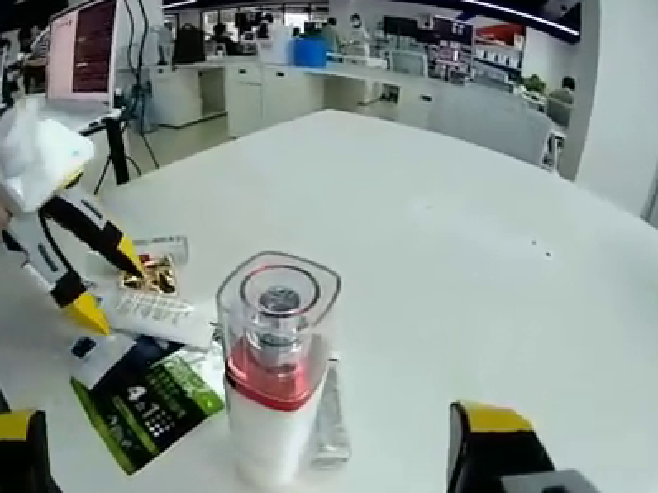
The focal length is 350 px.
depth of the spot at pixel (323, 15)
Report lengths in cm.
465.6 cm
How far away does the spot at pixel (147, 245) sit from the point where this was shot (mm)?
356 mm
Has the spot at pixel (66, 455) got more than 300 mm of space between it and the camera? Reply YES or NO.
NO
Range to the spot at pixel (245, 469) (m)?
0.182 m
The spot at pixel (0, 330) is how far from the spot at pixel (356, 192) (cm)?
54.9 cm
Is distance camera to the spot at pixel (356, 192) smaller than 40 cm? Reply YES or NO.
NO
